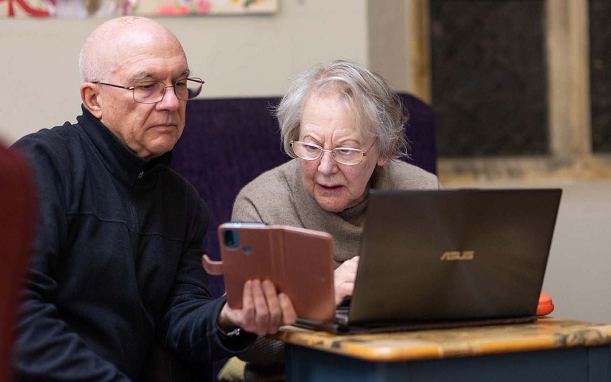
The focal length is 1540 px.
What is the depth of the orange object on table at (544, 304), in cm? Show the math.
Opposite edges: (542, 292), (542, 316)
True span ≈ 3.9 cm
Span in the image = 316 − 292 = 24 px
Distance from the camera = focal length × true span / span in the image = 1540 × 3.9 / 24 = 250.2 cm
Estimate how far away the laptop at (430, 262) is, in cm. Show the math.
Opposite edges: (297, 320), (536, 310)
True span ≈ 35.7 cm
Span in the image = √((536 − 297)² + (320 − 310)²) = 239 px
Distance from the camera = focal length × true span / span in the image = 1540 × 35.7 / 239 = 230.0 cm
